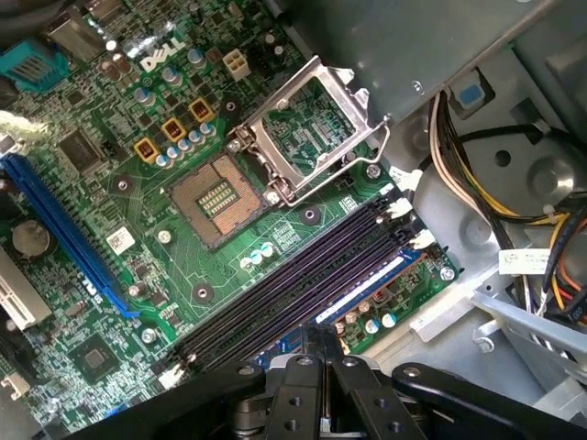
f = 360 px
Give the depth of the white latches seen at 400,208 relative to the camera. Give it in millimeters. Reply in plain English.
About 188 mm from the camera.

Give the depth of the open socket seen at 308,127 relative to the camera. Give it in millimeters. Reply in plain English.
About 204 mm from the camera.

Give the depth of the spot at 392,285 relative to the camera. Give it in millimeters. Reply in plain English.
About 206 mm from the camera.

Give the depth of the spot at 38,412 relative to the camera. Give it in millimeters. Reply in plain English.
About 204 mm from the camera.

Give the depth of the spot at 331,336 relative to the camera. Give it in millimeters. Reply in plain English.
About 143 mm from the camera.

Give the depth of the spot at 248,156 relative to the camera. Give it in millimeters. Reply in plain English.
About 203 mm from the camera.

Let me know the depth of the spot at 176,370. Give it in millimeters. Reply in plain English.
189 mm from the camera.

